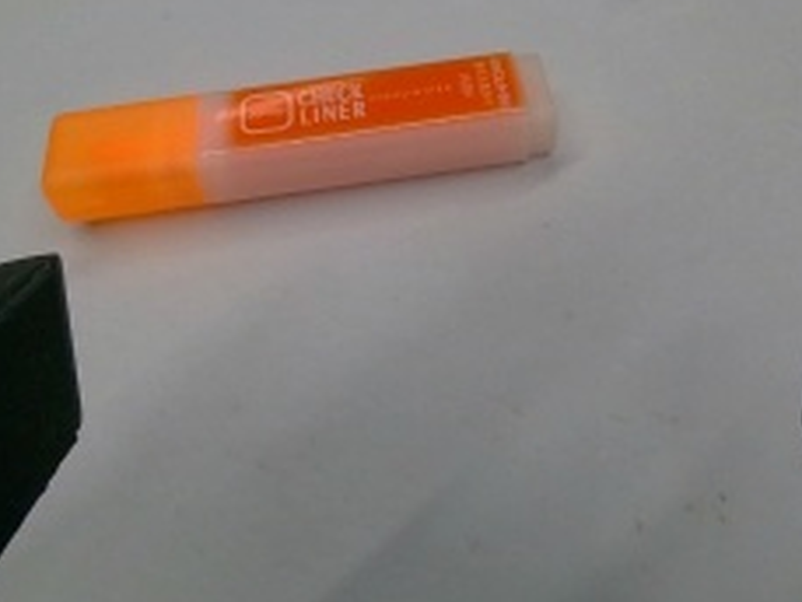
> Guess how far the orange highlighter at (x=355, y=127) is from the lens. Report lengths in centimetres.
17.0 cm
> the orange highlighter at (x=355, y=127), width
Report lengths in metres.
0.025 m
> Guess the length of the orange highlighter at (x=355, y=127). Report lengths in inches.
4.6 in
